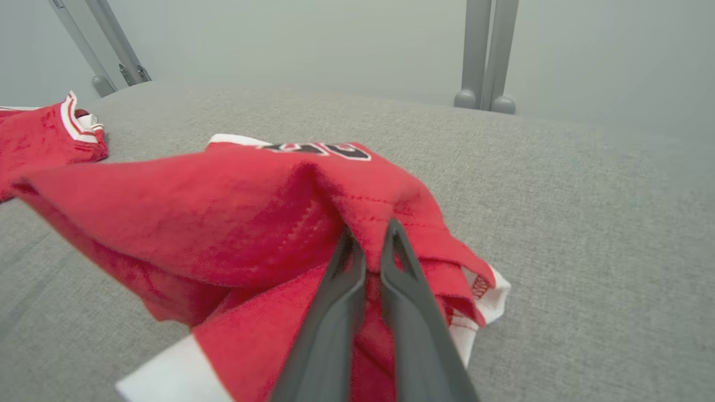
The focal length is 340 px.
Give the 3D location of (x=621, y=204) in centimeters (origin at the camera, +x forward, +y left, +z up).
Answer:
(21.6, -17.2, -0.2)

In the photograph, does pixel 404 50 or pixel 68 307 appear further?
pixel 404 50

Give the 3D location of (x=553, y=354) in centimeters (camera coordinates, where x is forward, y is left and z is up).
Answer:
(15.4, -9.1, -7.1)

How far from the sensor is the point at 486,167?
25.8 centimetres

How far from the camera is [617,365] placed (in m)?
0.15

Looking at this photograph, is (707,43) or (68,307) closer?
(68,307)

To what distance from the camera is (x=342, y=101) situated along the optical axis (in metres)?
0.38

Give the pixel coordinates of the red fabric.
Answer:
(229,211)

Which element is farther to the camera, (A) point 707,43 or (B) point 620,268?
(A) point 707,43

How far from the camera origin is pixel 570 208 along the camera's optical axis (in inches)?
8.56

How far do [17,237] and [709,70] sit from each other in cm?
80.0

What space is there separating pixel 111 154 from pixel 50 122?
4.41 inches

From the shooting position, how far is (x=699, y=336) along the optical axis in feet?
0.49

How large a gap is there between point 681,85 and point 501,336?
535 millimetres

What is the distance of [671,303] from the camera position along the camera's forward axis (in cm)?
16.3

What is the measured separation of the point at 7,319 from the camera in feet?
0.72

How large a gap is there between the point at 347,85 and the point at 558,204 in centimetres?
59.6

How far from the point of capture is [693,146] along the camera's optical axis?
0.26 metres
